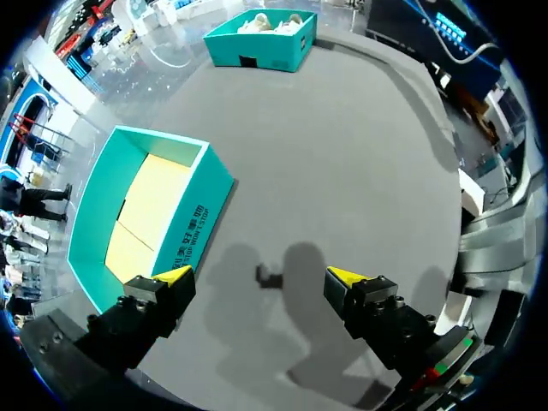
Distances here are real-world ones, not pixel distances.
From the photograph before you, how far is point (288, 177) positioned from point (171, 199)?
25.9 centimetres

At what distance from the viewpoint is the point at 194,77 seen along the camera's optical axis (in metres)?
0.498

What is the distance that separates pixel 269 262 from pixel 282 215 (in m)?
0.092

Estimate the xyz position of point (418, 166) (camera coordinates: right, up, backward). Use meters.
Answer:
(0.388, 0.096, -0.337)

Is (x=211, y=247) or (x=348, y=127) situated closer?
(x=211, y=247)

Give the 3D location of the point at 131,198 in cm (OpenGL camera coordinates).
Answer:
(-35.8, 1.5, -38.1)

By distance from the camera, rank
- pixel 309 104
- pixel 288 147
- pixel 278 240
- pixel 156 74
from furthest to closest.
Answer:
pixel 156 74 → pixel 309 104 → pixel 288 147 → pixel 278 240

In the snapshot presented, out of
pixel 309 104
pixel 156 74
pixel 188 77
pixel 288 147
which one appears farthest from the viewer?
pixel 156 74

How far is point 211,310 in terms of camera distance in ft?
1.006

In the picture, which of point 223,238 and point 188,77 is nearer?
point 223,238

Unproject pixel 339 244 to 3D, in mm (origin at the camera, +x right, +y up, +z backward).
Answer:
(136, -76, -318)

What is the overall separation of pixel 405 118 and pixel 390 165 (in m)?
0.211

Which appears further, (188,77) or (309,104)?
(188,77)

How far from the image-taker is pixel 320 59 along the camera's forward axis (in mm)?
468

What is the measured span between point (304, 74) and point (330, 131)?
0.238 m

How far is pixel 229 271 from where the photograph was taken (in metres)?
0.324

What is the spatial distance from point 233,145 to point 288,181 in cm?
15.1

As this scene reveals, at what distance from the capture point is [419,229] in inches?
11.83

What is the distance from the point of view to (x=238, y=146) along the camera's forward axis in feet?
1.286

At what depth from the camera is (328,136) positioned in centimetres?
37.8

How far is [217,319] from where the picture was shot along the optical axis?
11.83 inches

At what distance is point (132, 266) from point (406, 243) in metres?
0.636

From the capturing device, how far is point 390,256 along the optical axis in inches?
11.69
